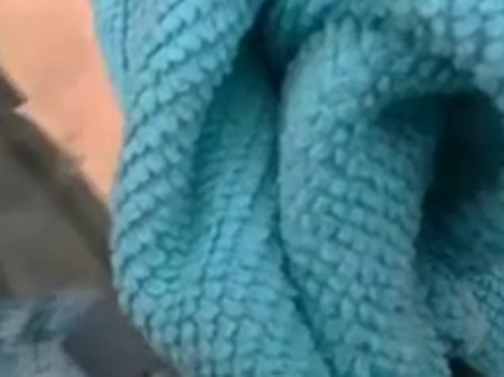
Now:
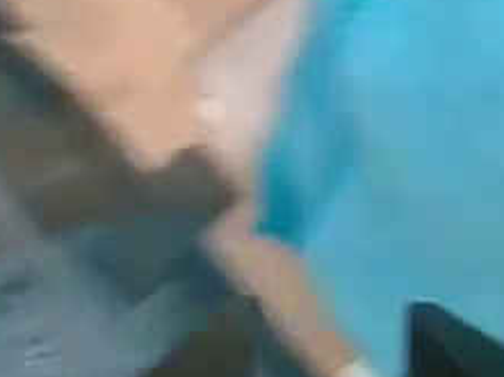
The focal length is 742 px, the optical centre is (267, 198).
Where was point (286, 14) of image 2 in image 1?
hidden
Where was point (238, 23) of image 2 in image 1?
hidden
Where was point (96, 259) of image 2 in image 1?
[70, 349]
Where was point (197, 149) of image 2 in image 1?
hidden
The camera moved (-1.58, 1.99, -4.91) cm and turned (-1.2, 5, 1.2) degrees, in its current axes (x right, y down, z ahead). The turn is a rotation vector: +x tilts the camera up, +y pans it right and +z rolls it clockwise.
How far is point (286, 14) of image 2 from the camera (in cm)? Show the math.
In image 1: hidden, so can't triangulate
Depth by eye ≈ 23.1 cm
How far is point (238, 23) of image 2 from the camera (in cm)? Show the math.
In image 1: hidden, so can't triangulate
Depth by eye ≈ 23.6 cm
